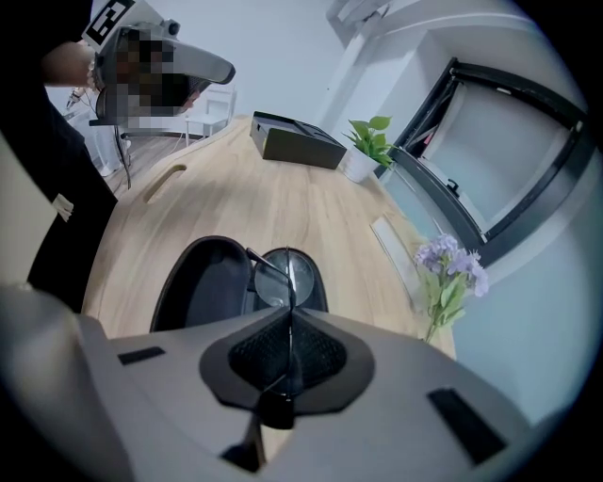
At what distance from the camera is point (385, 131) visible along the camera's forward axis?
742 mm

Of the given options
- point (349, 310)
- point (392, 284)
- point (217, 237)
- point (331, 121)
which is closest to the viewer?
point (217, 237)

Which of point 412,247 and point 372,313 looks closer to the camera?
point 372,313

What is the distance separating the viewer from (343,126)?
1.068 m

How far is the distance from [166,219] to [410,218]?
1.092 meters

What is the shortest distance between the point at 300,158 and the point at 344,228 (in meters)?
0.239

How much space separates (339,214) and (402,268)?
0.573 feet

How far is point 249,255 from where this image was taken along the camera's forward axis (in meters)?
0.153

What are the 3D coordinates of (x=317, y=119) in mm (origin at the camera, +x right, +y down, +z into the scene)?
(212, -1263, 1215)

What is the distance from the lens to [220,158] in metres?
0.275

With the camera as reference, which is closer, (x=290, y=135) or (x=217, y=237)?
(x=217, y=237)

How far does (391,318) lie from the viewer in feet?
0.627

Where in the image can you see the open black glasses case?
[200,281]

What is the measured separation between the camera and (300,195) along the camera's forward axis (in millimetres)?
289

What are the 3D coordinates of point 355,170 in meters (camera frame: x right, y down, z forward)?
(0.192, -0.224, 0.416)

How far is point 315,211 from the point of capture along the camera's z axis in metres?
0.275

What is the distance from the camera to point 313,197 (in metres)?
0.303

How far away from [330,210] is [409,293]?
9.30 inches
